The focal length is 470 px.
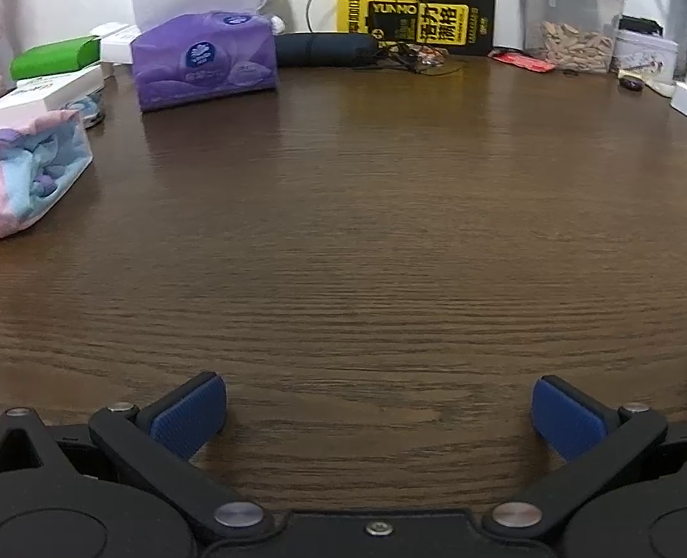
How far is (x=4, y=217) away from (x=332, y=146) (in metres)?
0.212

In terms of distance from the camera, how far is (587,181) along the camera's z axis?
26.6 cm

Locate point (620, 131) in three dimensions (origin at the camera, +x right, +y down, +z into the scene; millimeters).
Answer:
(230, -123, 337)

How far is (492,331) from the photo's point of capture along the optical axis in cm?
17.4

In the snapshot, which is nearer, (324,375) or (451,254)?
(324,375)

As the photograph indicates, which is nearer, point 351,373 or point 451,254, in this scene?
point 351,373

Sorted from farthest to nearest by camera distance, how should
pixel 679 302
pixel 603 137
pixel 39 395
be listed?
1. pixel 603 137
2. pixel 679 302
3. pixel 39 395

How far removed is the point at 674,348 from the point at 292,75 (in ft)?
1.351

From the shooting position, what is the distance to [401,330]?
17.6cm

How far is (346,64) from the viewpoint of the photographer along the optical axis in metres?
0.463

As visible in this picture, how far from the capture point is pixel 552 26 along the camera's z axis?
0.458 m

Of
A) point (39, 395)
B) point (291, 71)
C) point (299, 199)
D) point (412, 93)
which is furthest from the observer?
point (291, 71)

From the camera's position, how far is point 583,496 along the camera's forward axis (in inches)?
2.40

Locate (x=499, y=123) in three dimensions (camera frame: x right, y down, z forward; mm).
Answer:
(118, -119, 338)

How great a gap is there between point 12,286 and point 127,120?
224mm

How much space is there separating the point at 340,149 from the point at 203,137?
10.6 cm

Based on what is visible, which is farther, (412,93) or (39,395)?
(412,93)

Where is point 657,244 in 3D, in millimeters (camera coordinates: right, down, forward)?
(165, -17, 213)

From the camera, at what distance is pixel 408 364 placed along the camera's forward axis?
0.538 feet

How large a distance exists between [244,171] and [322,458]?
194mm

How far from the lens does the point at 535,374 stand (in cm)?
15.6

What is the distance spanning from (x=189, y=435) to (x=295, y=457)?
0.035m

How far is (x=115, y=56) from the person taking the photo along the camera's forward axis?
19.34 inches
